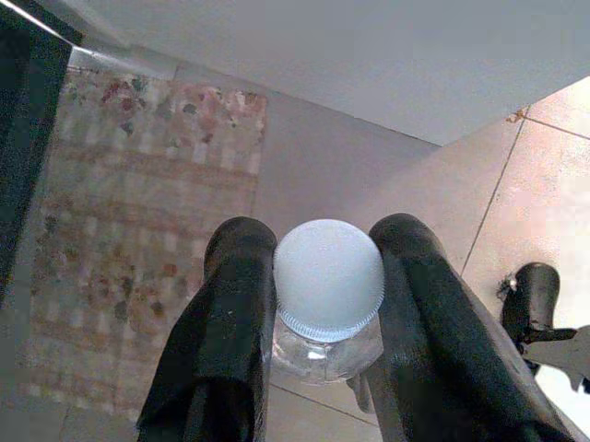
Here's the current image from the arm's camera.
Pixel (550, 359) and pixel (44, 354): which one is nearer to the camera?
Pixel (550, 359)

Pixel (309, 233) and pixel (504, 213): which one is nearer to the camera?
Pixel (309, 233)

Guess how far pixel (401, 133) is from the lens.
About 636 mm

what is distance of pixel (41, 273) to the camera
About 713 mm

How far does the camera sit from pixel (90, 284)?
About 707 mm

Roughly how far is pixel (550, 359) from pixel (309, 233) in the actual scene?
About 631 mm

